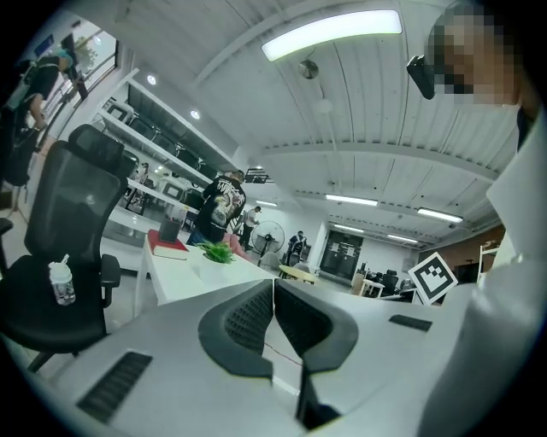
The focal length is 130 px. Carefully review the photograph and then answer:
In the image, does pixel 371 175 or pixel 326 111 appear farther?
pixel 371 175

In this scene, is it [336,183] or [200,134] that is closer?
[200,134]

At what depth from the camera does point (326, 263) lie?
16.832 feet

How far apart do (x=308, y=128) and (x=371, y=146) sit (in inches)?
43.23

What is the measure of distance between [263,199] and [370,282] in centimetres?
497.7

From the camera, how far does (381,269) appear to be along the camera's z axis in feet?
14.273

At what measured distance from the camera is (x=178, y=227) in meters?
0.605

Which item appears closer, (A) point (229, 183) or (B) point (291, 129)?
(A) point (229, 183)

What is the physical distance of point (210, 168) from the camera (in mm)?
1674

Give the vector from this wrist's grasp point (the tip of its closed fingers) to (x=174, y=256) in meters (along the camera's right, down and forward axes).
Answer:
(-0.495, 0.154, 0.425)

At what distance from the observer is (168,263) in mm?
464

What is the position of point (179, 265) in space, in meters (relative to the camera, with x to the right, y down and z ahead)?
(-0.428, 0.235, 0.496)

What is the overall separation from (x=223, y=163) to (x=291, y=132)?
4.518ft

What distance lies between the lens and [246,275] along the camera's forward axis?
2.490ft

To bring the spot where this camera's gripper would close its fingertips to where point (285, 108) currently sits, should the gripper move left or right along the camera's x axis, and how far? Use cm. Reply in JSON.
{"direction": "right", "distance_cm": 19.2}

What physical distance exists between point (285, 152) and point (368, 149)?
1546 millimetres

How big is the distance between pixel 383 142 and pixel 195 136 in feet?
9.120

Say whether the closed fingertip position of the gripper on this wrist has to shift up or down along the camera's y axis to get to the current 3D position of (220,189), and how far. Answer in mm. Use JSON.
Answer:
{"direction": "up", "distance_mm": 324}

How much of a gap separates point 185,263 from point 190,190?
1331mm

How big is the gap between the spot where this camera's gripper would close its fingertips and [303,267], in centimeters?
254.1

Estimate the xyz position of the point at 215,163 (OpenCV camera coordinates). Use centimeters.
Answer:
(-97.9, -87.8, 201.7)

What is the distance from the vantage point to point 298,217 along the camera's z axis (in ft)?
16.524

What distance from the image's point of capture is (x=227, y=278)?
1.953ft

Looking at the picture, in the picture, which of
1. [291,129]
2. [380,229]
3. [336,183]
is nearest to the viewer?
[291,129]

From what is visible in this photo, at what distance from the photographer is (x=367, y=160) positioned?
2.059 meters

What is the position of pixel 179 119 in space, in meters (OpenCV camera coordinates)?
(-1.079, -1.090, 1.085)

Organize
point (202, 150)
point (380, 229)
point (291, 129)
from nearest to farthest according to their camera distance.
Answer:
point (202, 150)
point (291, 129)
point (380, 229)
